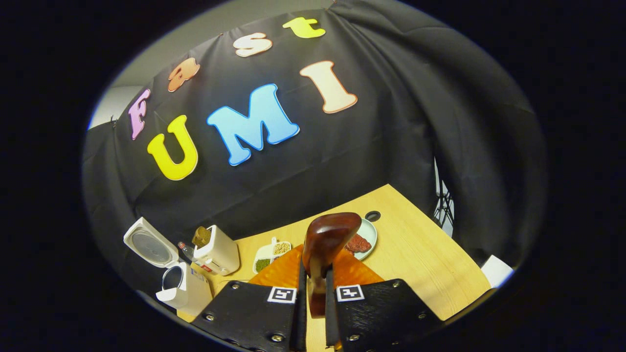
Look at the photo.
Q: Is the table at 420,259 more in the foreground than the wooden spoon at 325,244?
A: Nope
Q: Say how much deeper the spot at 220,143 sits than the spot at 296,280. Answer in metres.
A: 0.515
Q: Depth reading at the spot at 248,252, in metres?
A: 0.560
Q: Please tell me the depth of the spot at 264,133 as seen from the camera. Answer in metres.
A: 0.624
Q: Say whether the spot at 416,132 is located less than 1.4 m from the camera that shot this.
A: Yep
Q: Find the depth of the spot at 405,143. Answer in metres.
A: 0.614
Q: how far between the table at 420,259 and the wooden spoon at 325,244
Answer in metres.
A: 0.382
Q: Quick one: depth of the spot at 427,133, in metres?
A: 0.551
